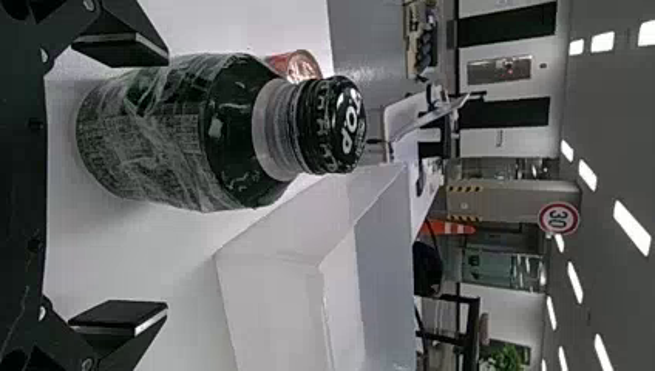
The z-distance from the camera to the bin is 21.9 centimeters.
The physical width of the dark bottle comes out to 6.4 centimeters.
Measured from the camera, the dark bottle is 12.7 centimeters away.
